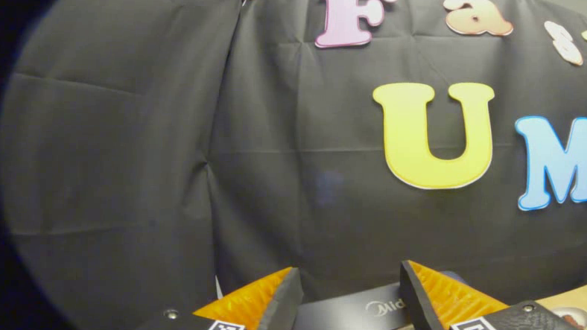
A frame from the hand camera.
**Question:** Given the spot at <451, 286> and the spot at <366, 267>, return the one closer to the camera.
**Answer:** The nearer one is the spot at <451, 286>.

**Question:** The spot at <409, 21> and the spot at <506, 134>: which one is nearer to the camera?
**Answer:** Should be the spot at <506, 134>.

**Question:** Camera distance of the spot at <333, 295>?
**Answer:** The spot at <333, 295> sits about 25.9in away.

**Question:** From this vantage point, how far off is the spot at <428, 182>?
**Answer:** I'd estimate 21.7in.

**Question:** How far is the spot at <448, 117> from the spot at <409, 21>?
**Answer:** That's roughly 17.6in.

